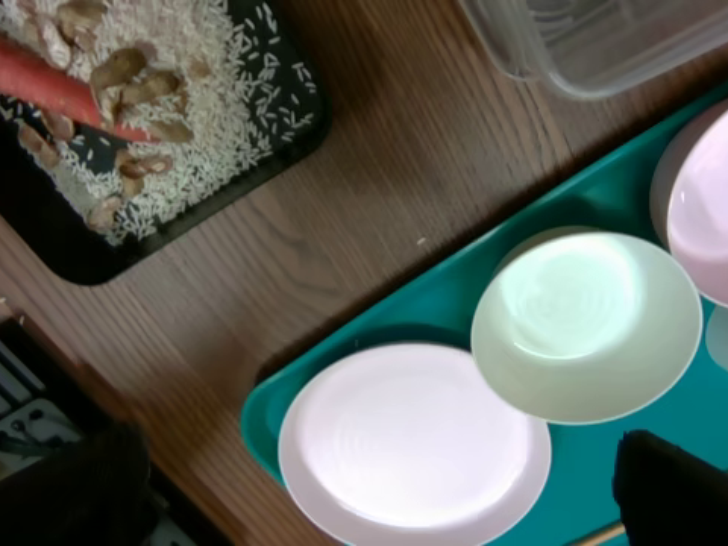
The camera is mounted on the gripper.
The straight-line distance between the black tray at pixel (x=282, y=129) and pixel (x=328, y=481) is 253 mm.
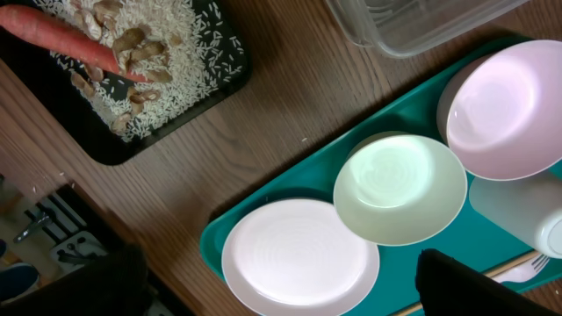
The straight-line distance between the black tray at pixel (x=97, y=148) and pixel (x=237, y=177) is 148 mm.
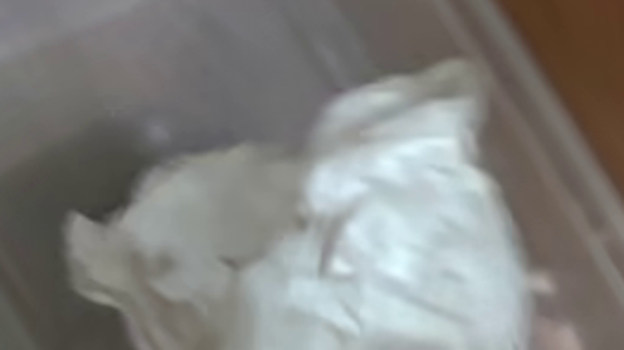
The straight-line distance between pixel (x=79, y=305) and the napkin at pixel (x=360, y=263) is 211 mm.
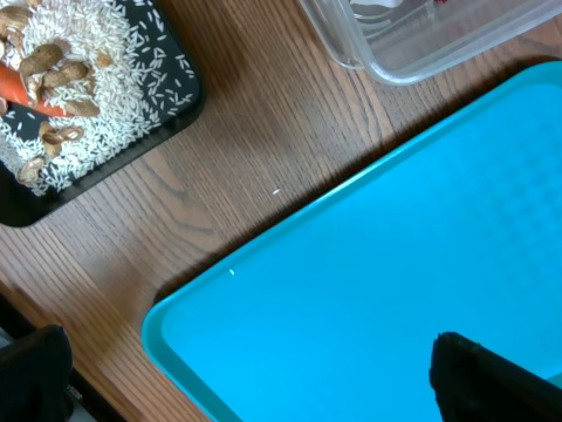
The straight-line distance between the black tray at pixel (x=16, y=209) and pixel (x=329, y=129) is 255 mm.
